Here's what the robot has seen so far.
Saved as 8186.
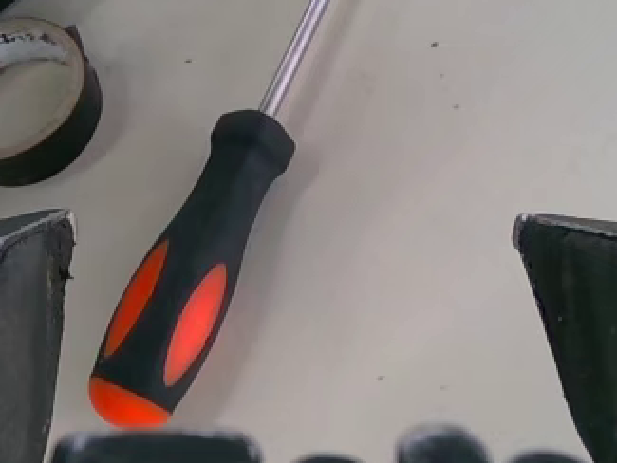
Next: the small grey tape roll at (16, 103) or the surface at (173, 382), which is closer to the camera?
surface at (173, 382)

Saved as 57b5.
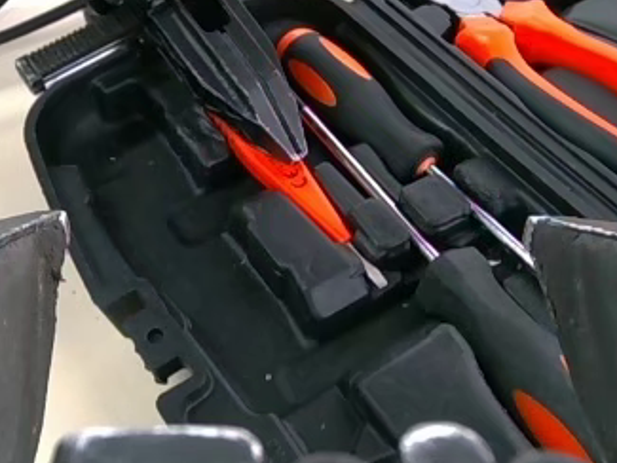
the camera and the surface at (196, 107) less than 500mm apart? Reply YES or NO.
YES

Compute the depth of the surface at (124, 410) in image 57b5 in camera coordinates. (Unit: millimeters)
233

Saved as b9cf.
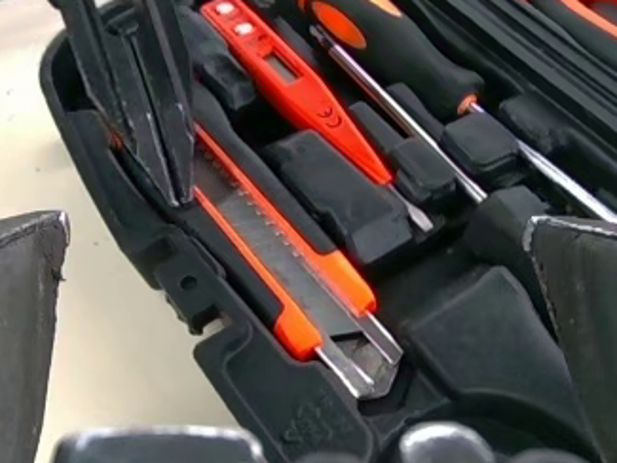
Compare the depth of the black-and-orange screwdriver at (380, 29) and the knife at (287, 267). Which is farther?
black-and-orange screwdriver

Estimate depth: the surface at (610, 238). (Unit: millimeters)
85

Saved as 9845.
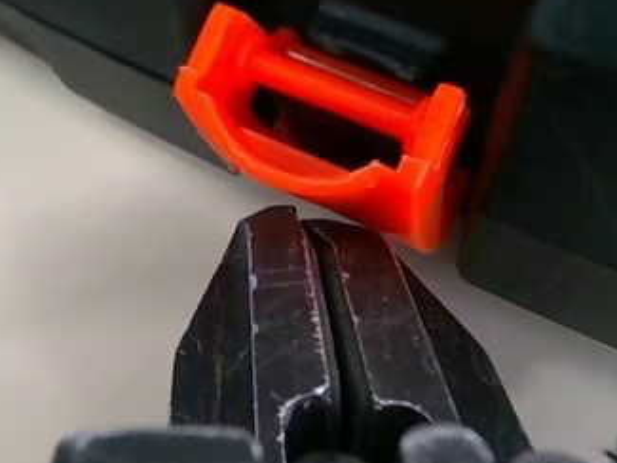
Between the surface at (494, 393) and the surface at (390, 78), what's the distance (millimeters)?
34

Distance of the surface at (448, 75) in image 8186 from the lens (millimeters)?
236

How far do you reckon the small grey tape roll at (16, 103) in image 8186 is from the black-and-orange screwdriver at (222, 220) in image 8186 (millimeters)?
83

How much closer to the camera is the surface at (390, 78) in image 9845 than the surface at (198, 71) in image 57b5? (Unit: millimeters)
177

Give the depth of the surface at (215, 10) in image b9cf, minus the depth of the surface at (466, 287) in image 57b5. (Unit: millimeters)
47

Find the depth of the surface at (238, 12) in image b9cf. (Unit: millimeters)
275

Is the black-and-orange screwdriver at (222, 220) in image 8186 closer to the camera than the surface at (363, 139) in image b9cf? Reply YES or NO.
YES

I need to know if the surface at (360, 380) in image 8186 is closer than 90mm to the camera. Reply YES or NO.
NO

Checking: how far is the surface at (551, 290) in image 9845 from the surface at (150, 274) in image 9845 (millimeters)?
61

